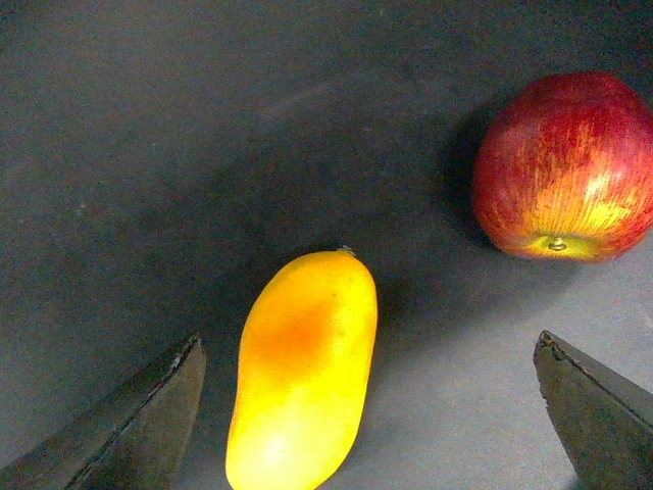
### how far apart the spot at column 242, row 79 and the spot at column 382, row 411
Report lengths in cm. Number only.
22.0

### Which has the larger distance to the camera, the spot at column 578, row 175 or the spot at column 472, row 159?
spot at column 472, row 159

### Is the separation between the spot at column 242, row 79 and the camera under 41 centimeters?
Yes.

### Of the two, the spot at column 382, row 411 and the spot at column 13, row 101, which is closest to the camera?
spot at column 382, row 411

